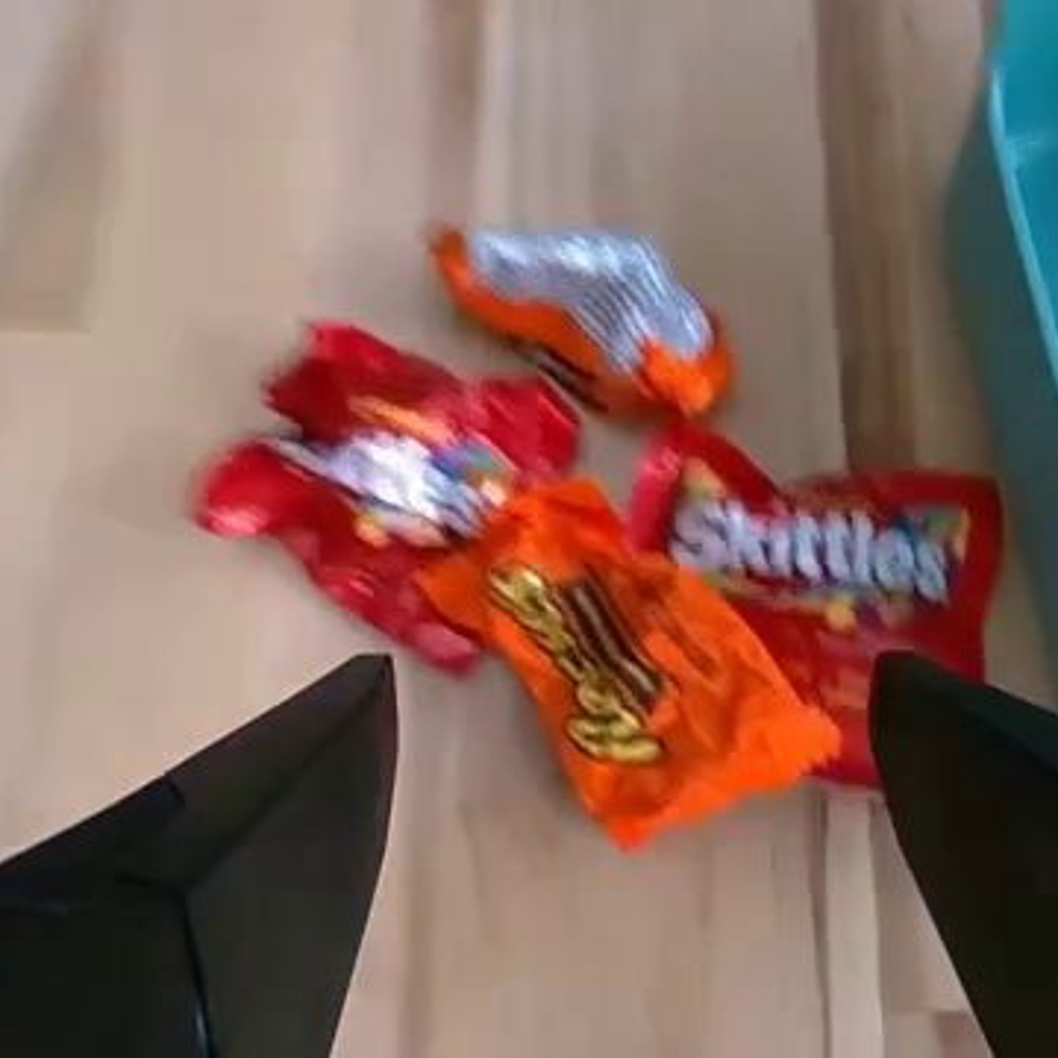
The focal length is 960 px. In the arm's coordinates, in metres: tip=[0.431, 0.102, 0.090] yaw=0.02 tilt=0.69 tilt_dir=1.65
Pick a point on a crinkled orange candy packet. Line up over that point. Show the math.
Crinkled orange candy packet: pixel (686, 730)
Going straight down, the gripper lands at: (632, 754)
Offset right in the picture ~ 0.009 m
Offset up in the picture ~ 0.005 m
Picture right, in the arm's axes = (cos(yaw), sin(yaw)) = (cos(0.02), sin(0.02)) = (1.000, 0.020)
Picture up, in the arm's axes = (-sin(yaw), cos(yaw)) = (-0.020, 1.000)
Move = offset right * picture right + offset up * picture up = 0.009 * (1.000, 0.020) + 0.005 * (-0.020, 1.000) = (0.009, 0.005) m
New position = tip + move = (0.431, 0.102) + (0.009, 0.005) = (0.440, 0.107) m
Length of the move = sqrt(0.009**2 + 0.005**2) = 0.010 m
Lined up before moving (within 0.02 m)? 0.010 < 0.02, so yes
